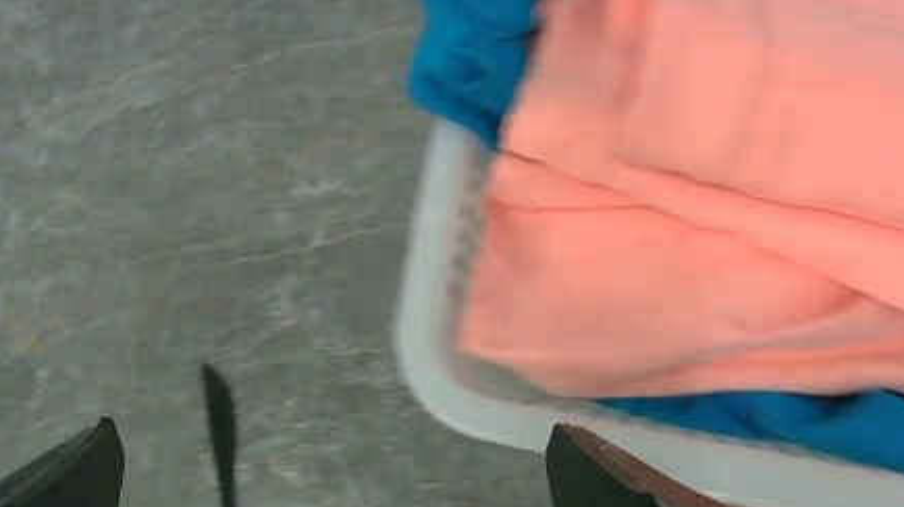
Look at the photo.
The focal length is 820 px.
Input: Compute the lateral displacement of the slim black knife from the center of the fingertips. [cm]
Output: Left by 6.2 centimeters
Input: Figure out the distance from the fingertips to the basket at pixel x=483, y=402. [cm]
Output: 13.1 centimeters
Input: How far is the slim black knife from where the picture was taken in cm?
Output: 41.5 centimeters
